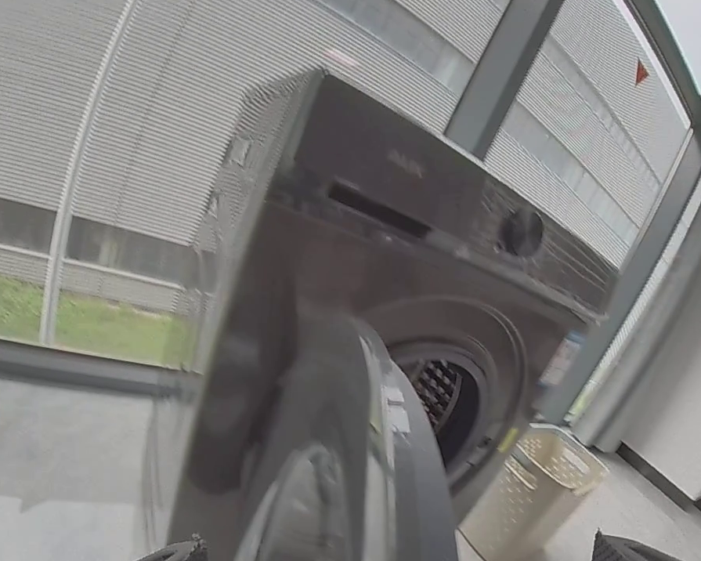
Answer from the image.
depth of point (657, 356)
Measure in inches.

Somewhere near 79.6in.

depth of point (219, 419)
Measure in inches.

Somewhere near 16.3in.

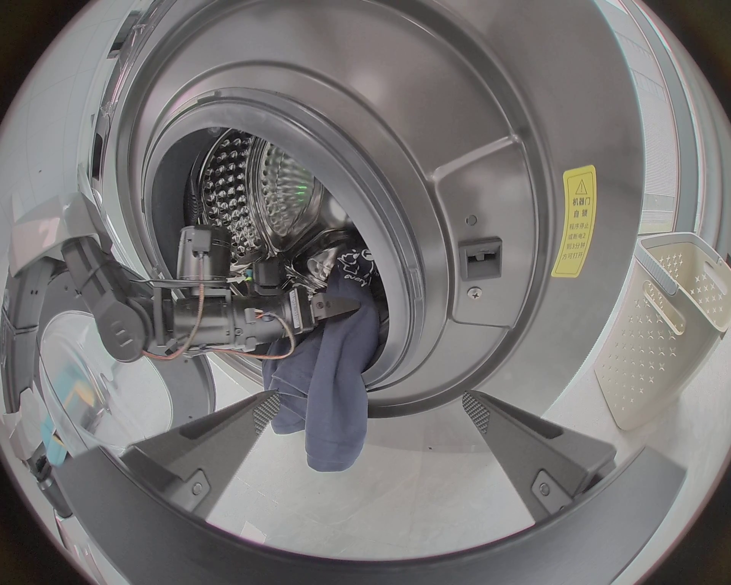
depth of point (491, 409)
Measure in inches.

Somewhere near 2.6in.

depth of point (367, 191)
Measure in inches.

Somewhere near 3.3in.

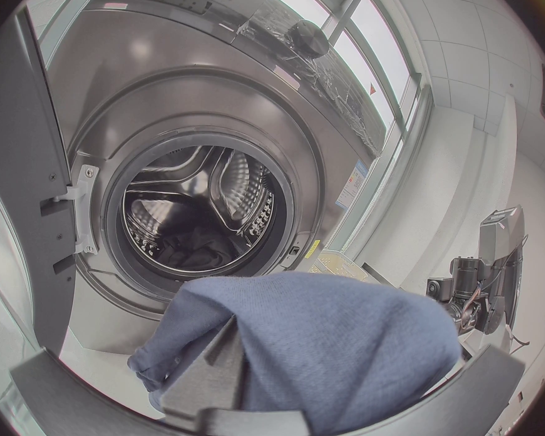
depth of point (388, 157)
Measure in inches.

Somewhere near 67.1in.

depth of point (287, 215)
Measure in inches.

Somewhere near 11.9in.

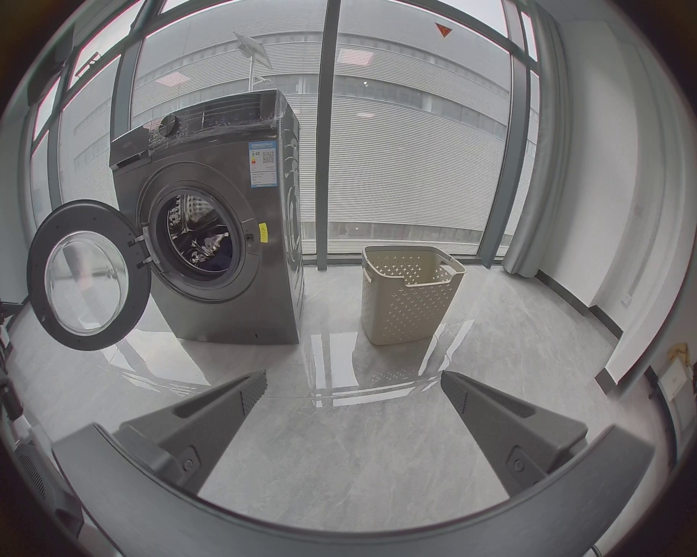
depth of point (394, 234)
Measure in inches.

Somewhere near 53.9in.

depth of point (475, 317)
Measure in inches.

Somewhere near 37.2in.

